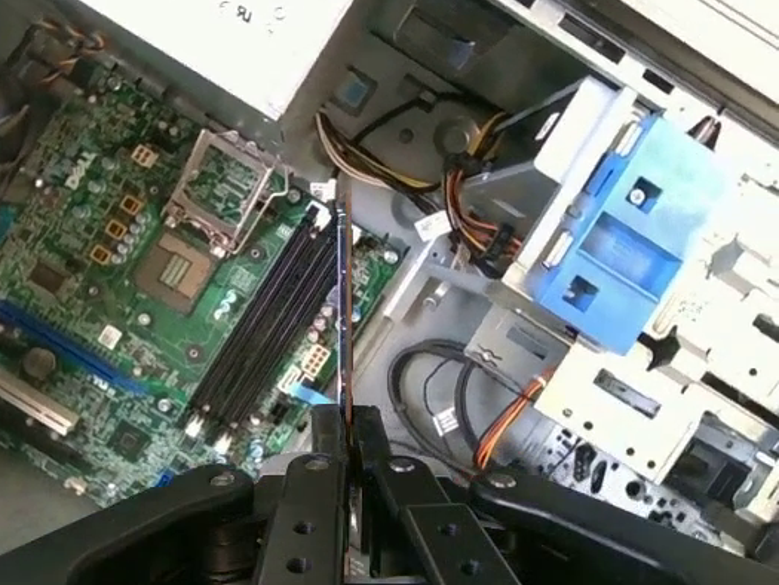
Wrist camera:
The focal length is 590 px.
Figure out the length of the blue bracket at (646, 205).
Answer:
The length of the blue bracket at (646, 205) is about 3.2 in.
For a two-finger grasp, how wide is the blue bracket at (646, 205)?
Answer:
For the blue bracket at (646, 205), the width is 1.8 in.
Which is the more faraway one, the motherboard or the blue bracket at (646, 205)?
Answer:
Of the motherboard and the blue bracket at (646, 205), the one farther from the camera is the motherboard.
